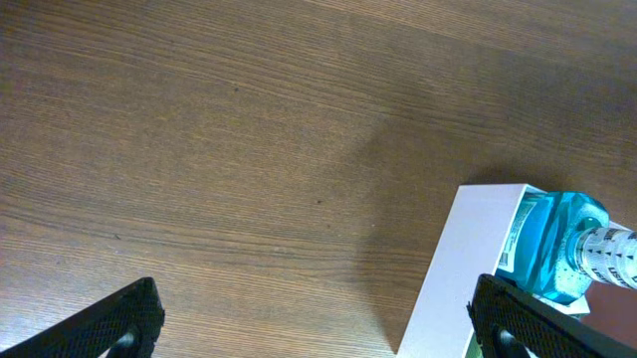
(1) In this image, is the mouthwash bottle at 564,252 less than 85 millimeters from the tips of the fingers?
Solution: no
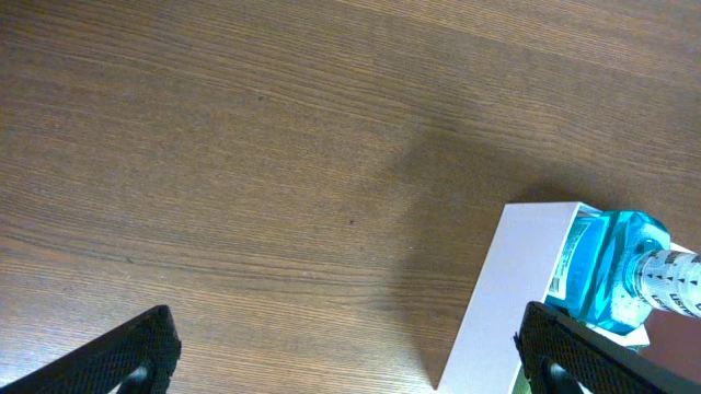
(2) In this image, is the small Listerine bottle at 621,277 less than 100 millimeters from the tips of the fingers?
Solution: no
